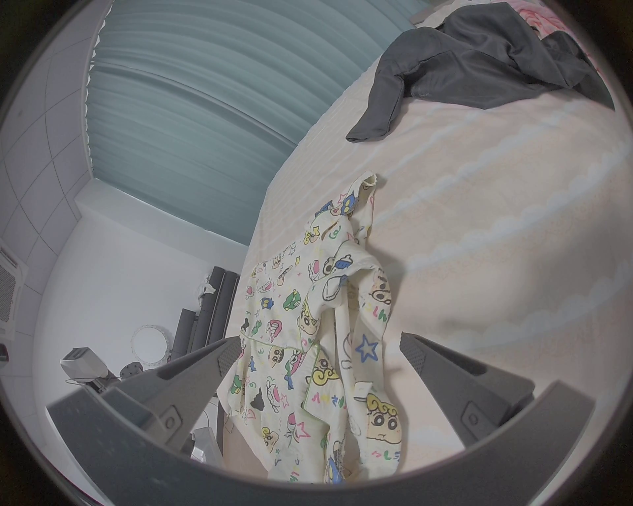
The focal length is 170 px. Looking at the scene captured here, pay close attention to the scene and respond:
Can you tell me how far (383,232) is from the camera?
7.97 inches

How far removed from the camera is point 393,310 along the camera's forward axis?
15.5 cm

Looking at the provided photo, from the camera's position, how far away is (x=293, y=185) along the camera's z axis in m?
0.649

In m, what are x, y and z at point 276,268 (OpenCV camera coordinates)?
(-0.104, 0.039, 0.435)

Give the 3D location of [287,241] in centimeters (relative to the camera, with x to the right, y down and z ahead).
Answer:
(-7.9, -3.3, 46.2)

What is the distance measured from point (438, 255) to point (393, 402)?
13.9 centimetres

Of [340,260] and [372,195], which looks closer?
[340,260]

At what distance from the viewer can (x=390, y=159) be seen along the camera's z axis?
0.775ft

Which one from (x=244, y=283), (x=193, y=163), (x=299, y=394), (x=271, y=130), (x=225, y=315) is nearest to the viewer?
(x=299, y=394)

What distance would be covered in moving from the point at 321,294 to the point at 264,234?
618 millimetres

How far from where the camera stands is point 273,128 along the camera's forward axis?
1.133 meters

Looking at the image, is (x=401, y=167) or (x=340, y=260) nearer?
(x=340, y=260)

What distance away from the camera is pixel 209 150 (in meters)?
1.236

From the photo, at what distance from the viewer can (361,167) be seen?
0.296 m

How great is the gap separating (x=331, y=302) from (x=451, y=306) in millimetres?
106

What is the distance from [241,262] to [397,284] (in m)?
2.443

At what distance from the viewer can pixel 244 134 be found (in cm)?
115.1

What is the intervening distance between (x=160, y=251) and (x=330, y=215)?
252.5 cm

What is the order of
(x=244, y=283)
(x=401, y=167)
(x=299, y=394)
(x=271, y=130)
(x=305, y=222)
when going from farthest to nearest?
(x=271, y=130) → (x=244, y=283) → (x=305, y=222) → (x=401, y=167) → (x=299, y=394)

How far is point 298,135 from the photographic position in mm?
1190

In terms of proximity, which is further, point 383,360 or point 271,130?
point 271,130

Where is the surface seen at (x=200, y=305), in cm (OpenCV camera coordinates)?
(-148.8, 67.3, 189.1)

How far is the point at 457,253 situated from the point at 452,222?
31mm
